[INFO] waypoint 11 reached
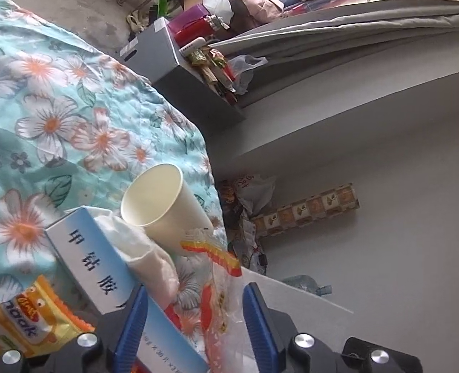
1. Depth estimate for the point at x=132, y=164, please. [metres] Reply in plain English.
Looking through the camera, the point at x=132, y=164 is about 0.279m away.
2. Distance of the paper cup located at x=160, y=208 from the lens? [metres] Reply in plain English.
Relative to the camera, the paper cup located at x=160, y=208 sits at a depth of 0.239m.
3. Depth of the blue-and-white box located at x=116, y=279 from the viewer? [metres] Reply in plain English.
From the lens, the blue-and-white box located at x=116, y=279 is about 0.137m away.
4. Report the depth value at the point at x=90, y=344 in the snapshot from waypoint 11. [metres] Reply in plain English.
The camera's distance to the point at x=90, y=344 in the snapshot from waypoint 11 comes out to 0.063m.
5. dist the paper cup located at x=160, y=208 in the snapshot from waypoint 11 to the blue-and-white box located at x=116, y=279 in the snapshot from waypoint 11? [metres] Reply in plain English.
A string stretched from the paper cup located at x=160, y=208 in the snapshot from waypoint 11 to the blue-and-white box located at x=116, y=279 in the snapshot from waypoint 11 would measure 0.107m.
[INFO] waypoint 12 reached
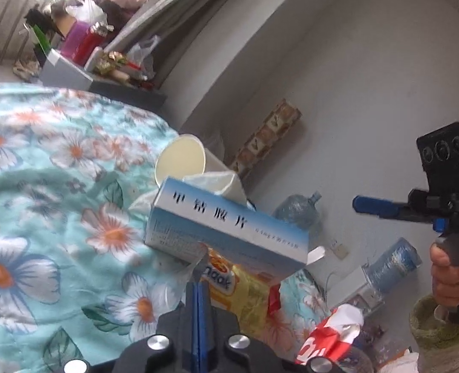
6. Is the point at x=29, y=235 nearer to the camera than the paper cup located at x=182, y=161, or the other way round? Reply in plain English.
Between the paper cup located at x=182, y=161 and the point at x=29, y=235, the one that comes first in depth is the point at x=29, y=235.
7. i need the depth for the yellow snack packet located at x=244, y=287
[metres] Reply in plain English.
Along the camera's viewing axis, the yellow snack packet located at x=244, y=287 is 0.152m out.
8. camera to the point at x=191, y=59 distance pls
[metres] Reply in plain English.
The camera's distance to the point at x=191, y=59 comes out to 1.442m.
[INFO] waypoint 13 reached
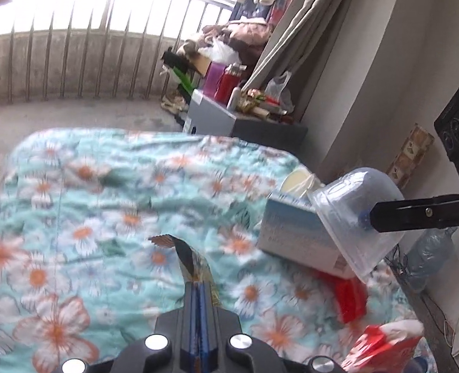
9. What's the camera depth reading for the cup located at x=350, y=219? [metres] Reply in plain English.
Looking through the camera, the cup located at x=350, y=219 is about 0.160m away.
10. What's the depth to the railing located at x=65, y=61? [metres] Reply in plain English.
The range from the camera to the railing located at x=65, y=61 is 1.648m.
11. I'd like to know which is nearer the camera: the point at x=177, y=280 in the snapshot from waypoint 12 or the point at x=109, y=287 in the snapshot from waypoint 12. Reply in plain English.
Of the point at x=177, y=280 in the snapshot from waypoint 12 and the point at x=109, y=287 in the snapshot from waypoint 12, the camera is closer to the point at x=109, y=287 in the snapshot from waypoint 12.
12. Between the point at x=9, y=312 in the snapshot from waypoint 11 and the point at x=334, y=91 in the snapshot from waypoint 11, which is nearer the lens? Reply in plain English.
Between the point at x=334, y=91 in the snapshot from waypoint 11 and the point at x=9, y=312 in the snapshot from waypoint 11, the one more in the foreground is the point at x=9, y=312 in the snapshot from waypoint 11.
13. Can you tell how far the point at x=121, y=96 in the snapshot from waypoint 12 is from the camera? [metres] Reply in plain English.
From the lens, the point at x=121, y=96 in the snapshot from waypoint 12 is about 1.039m away.
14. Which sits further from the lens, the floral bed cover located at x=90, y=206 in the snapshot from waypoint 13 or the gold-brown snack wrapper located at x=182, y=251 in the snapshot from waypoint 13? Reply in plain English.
Of the gold-brown snack wrapper located at x=182, y=251 in the snapshot from waypoint 13 and the floral bed cover located at x=90, y=206 in the snapshot from waypoint 13, the one sitting further away is the floral bed cover.
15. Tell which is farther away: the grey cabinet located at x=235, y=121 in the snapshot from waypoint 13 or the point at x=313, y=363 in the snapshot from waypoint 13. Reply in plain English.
Of the grey cabinet located at x=235, y=121 in the snapshot from waypoint 13 and the point at x=313, y=363 in the snapshot from waypoint 13, the camera is farther from the grey cabinet located at x=235, y=121 in the snapshot from waypoint 13.
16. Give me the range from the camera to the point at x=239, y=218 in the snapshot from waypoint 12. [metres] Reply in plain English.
The range from the camera to the point at x=239, y=218 in the snapshot from waypoint 12 is 0.208m.
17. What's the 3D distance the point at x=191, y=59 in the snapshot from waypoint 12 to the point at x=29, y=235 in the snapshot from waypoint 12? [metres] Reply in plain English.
A straight line from the point at x=191, y=59 in the snapshot from waypoint 12 to the point at x=29, y=235 in the snapshot from waypoint 12 would be 1.529m long.
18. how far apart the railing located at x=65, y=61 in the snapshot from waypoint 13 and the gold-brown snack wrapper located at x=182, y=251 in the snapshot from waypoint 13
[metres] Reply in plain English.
A string stretched from the railing located at x=65, y=61 in the snapshot from waypoint 13 to the gold-brown snack wrapper located at x=182, y=251 in the snapshot from waypoint 13 would measure 2.244m.
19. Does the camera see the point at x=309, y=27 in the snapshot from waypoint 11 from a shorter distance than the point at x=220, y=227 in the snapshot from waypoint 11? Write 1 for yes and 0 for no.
0
